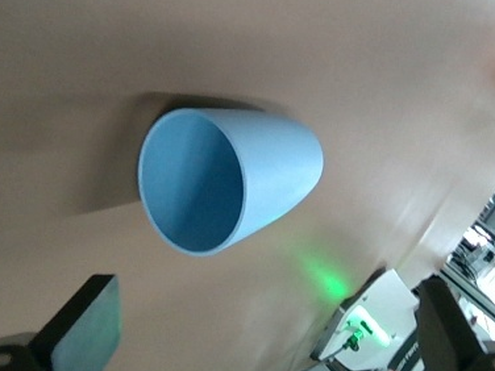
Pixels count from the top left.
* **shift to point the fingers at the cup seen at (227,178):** 1.5in to the left, 0.2in up
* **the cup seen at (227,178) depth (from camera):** 13.1in
